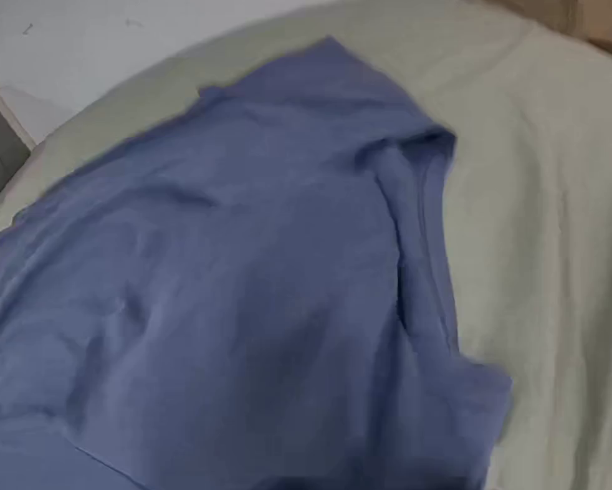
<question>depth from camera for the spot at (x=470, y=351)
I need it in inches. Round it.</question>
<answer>The z-distance from the camera to the spot at (x=470, y=351) is 5 inches.</answer>
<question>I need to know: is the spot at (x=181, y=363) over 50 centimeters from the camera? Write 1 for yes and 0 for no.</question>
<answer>0</answer>
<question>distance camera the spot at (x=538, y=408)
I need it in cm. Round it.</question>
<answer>The spot at (x=538, y=408) sits 11 centimeters from the camera.</answer>
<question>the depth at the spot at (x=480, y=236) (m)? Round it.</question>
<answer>The spot at (x=480, y=236) appears at a camera distance of 0.18 meters.</answer>
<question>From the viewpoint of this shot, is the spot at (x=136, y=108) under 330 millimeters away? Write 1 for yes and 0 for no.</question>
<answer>0</answer>
